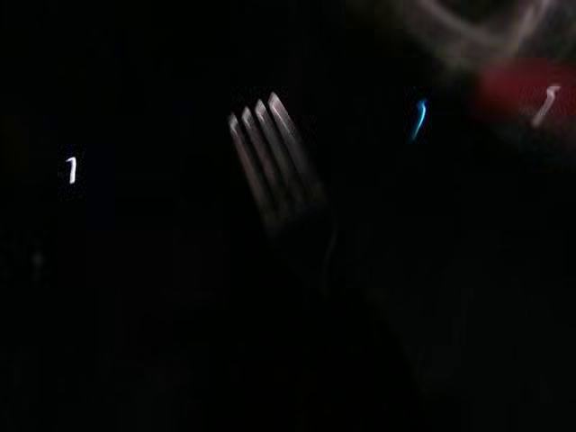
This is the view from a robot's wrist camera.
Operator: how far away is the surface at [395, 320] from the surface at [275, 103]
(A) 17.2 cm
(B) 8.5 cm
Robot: (B)
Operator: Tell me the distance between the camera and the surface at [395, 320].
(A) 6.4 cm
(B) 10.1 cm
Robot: (B)
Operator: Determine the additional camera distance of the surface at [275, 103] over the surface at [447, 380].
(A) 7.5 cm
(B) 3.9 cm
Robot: (B)
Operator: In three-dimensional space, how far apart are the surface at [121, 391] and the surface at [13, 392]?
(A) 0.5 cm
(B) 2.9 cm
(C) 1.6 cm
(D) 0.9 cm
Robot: (B)
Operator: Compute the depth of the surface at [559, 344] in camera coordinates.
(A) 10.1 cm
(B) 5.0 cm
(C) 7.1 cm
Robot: (A)
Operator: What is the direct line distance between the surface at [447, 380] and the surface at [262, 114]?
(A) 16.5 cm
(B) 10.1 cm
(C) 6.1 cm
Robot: (B)
